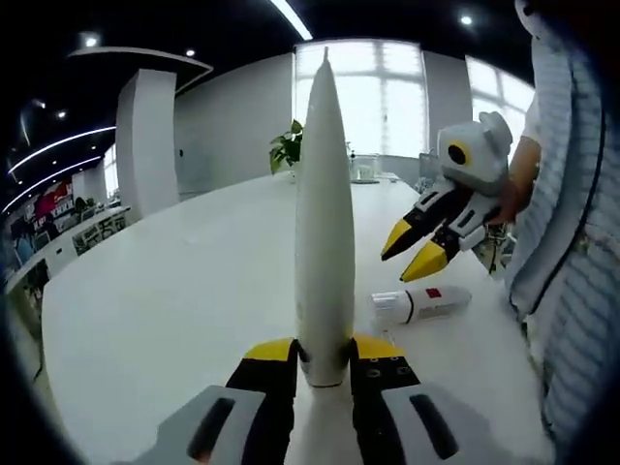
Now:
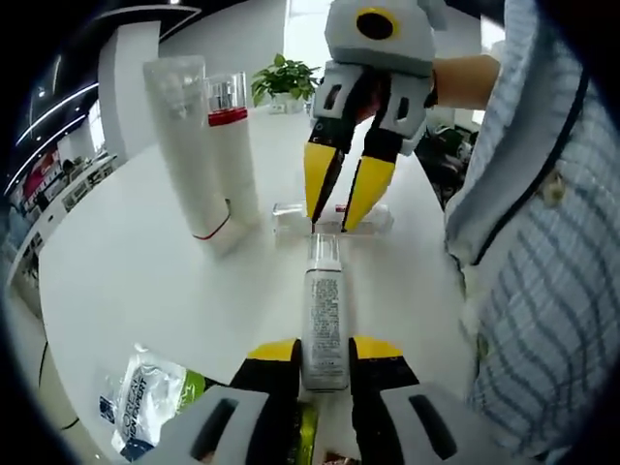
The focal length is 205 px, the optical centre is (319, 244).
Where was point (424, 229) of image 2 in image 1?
[484, 294]
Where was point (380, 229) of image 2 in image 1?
[457, 308]
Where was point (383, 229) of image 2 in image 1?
[460, 308]
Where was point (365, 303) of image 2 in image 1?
[468, 371]
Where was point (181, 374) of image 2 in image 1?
out of view
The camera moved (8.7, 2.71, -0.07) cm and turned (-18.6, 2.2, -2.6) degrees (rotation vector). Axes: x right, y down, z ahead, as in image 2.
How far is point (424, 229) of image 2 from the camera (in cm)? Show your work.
Same point in image 1: (484, 294)
Lens distortion: too large to triangulate
Depth by eye ≈ 23.0 cm
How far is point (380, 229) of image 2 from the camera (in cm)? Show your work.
Same point in image 1: (457, 308)
Lens distortion: too large to triangulate
Depth by eye ≈ 20.6 cm
